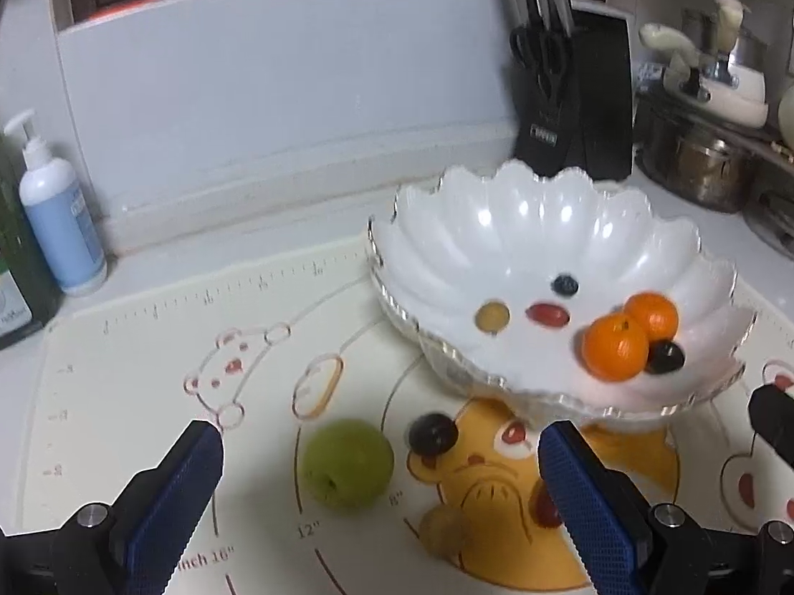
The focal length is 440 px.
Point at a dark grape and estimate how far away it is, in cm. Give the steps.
Pixel: (433, 433)
Edges: (407, 440), (458, 431)
Apparent span = √((458 − 407)² + (440 − 431)²) = 52 px
True span ≈ 2.9 cm
Distance = focal length × true span / apparent span = 440 × 2.9 / 52 = 24.5 cm
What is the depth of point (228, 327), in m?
0.330
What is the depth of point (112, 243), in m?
0.406
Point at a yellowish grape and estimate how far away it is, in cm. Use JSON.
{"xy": [445, 528], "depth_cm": 18.9}
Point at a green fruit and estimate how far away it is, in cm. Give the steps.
Pixel: (347, 464)
Edges: (296, 465), (394, 465)
Apparent span = 394 − 296 = 98 px
True span ≈ 4.8 cm
Distance = focal length × true span / apparent span = 440 × 4.8 / 98 = 21.6 cm
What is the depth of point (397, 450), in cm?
24.8
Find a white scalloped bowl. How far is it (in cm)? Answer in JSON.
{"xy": [537, 228], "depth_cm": 38.7}
